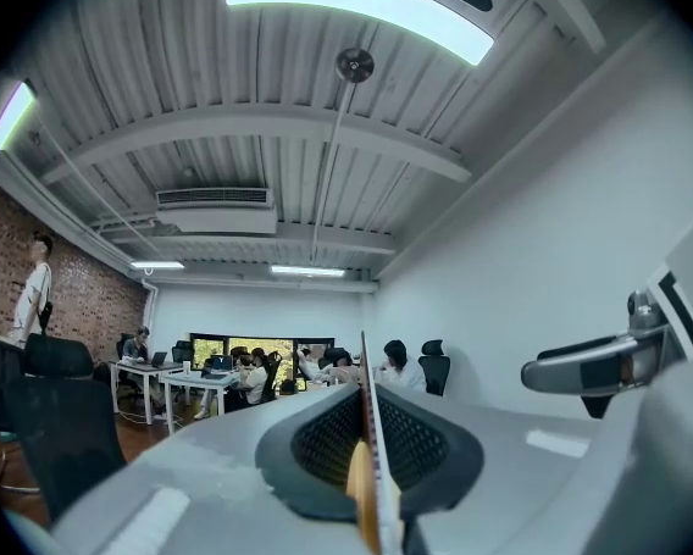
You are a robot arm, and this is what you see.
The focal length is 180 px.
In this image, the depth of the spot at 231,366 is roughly 226.9 centimeters.
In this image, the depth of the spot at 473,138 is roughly 129.0 centimeters.
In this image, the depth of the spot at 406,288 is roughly 270.0 centimeters.
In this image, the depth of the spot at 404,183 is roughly 195.2 centimeters.
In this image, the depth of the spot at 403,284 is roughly 281.5 centimeters.
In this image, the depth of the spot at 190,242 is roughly 284.9 centimeters.
